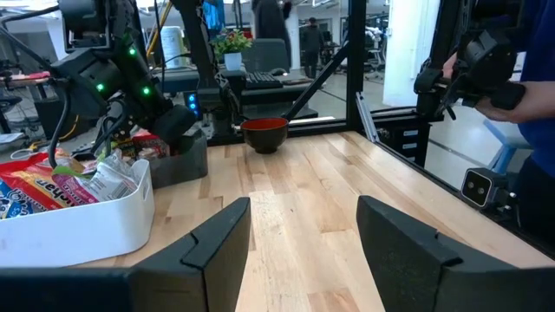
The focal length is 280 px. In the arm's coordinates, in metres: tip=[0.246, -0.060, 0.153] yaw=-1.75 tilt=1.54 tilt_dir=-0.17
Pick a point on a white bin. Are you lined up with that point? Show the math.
White bin: pixel (74, 235)
Where the gripper would land if lowered vertically: below the image
Gap right in the image ~ -0.264 m
Gap up in the image ~ 0.176 m
Image right, in the arm's axes = (cos(yaw), sin(yaw)) = (cos(-1.75), sin(-1.75)) = (-0.178, -0.984)
Image up, in the arm's axes = (-sin(yaw), cos(yaw)) = (0.984, -0.178)
Move = gap right * image right + gap up * image up = -0.264 * (-0.178, -0.984) + 0.176 * (0.984, -0.178) = (0.220, 0.228) m
Goal = tip + move = (0.246, -0.060) + (0.220, 0.228) = (0.466, 0.168) m
Length of the move = sqrt(0.220**2 + 0.228**2) = 0.317 m
Lined up (within 0.02 m)? 0.317 >= 0.02, so no
